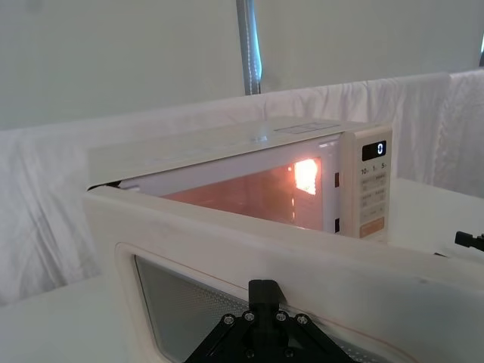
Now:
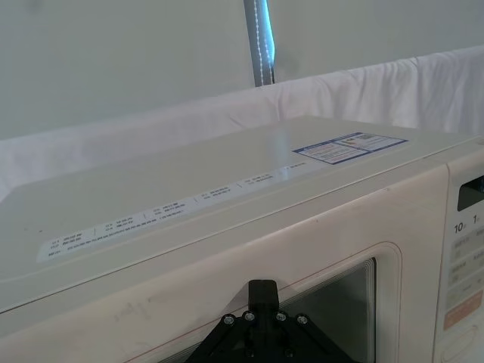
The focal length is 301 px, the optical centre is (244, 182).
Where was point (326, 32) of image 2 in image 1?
[302, 57]
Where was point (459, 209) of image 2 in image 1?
[363, 160]
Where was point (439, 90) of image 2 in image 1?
[384, 106]
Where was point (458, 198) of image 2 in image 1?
[362, 153]
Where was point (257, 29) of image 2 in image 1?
[248, 52]
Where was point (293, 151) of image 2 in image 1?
[274, 130]
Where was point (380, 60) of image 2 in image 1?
[345, 82]
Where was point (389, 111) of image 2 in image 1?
[346, 119]
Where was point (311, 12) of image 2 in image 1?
[290, 42]
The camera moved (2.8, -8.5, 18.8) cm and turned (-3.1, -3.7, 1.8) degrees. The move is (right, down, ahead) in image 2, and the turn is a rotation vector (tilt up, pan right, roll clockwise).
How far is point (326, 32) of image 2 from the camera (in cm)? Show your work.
Same point in image 1: (302, 57)
Lens distortion: small
Without the rotation = (302, 57) rotated by (3.1, 3.7, -1.8) degrees = (320, 33)
Shift in x = 320 − 326 = -6 px, too small to triangulate
Depth by eye ≈ 83.8 cm
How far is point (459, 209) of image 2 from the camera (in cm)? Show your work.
Same point in image 1: (363, 160)
Lens distortion: small
Without the rotation = (363, 160) rotated by (3.1, 3.7, -1.8) degrees = (386, 139)
Shift in x = 386 − 459 = -73 px
Pixels from centre = 386 − 244 = 142 px
Depth = (focal length × move right − pixels from centre × move ahead) / shift = (301 × 2.8 − 142 × 18.8) / (-73) = (842.8 − 2669.6) / (-73) = -1826.8 / (-73) = 25.0 cm
